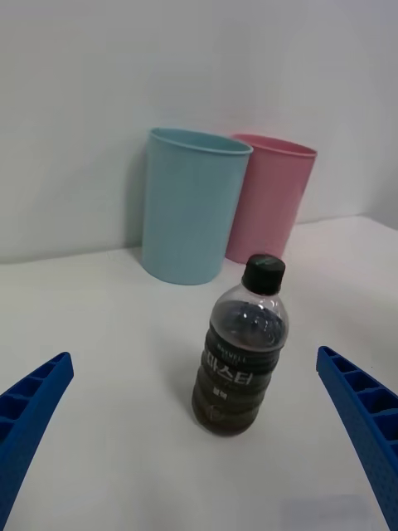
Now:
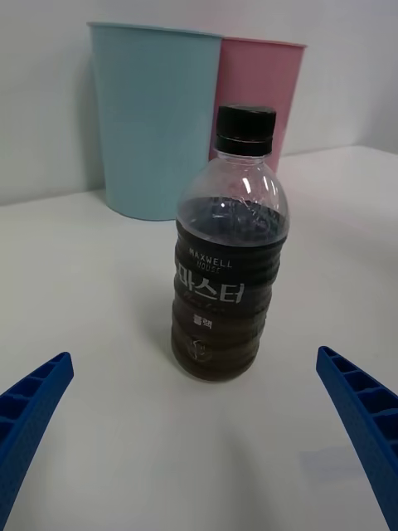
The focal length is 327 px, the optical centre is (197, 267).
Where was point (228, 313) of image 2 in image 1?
[239, 390]
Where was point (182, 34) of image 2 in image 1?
[222, 154]
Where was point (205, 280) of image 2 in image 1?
[226, 367]
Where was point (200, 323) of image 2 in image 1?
[217, 394]
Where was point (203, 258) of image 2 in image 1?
[227, 353]
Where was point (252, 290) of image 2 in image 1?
[258, 377]
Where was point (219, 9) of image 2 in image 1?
[250, 113]
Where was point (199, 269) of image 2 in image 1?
[223, 359]
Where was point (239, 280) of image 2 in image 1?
[249, 370]
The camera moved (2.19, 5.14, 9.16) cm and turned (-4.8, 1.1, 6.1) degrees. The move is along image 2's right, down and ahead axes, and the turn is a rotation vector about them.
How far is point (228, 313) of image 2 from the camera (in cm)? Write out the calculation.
In image 1: (239, 390)
Lens distortion: small
With the camera's turn undone = (239, 390) rotated by (4.8, -1.1, -6.1) degrees = (243, 355)
Parallax in y = 355 − 313 = 42 px
Pixels from centre = 355 − 267 = 88 px
Depth = (focal length × move down − pixels from centre × move ahead) / parallax = (327 × 5.14 − 88 × 9.16) / 42 = (1680.78 − 806.08) / 42 = 874.7 / 42 = 20.8 cm
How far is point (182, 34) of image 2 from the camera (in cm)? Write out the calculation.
In image 1: (222, 154)
Lens distortion: small
With the camera's turn undone = (222, 154) rotated by (4.8, -1.1, -6.1) degrees = (202, 121)
Parallax in y = 121 − 34 = 87 px
Pixels from centre = 121 − 267 = -146 px
Depth = (focal length × move down − pixels from centre × move ahead) / parallax = (327 × 5.14 − (-146) × 9.16) / 87 = (1680.78 − (-1337.36)) / 87 = 3018.14 / 87 = 34.7 cm
